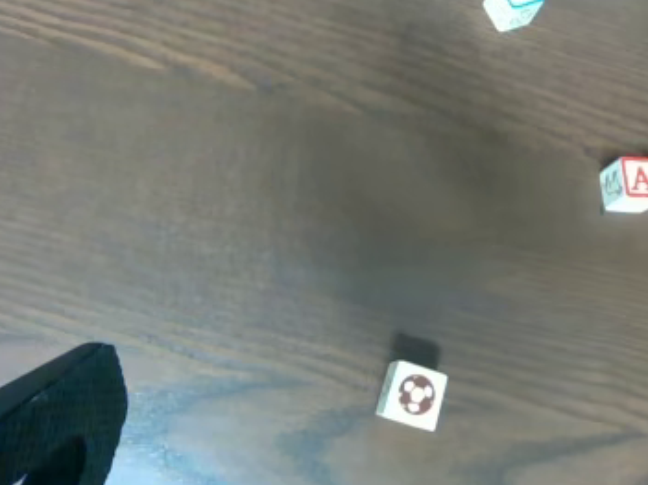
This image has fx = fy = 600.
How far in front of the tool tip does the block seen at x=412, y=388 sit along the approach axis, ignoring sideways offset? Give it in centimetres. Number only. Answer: 17.3
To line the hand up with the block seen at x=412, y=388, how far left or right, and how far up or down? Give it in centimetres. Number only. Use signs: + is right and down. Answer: (1.1, 18.5)
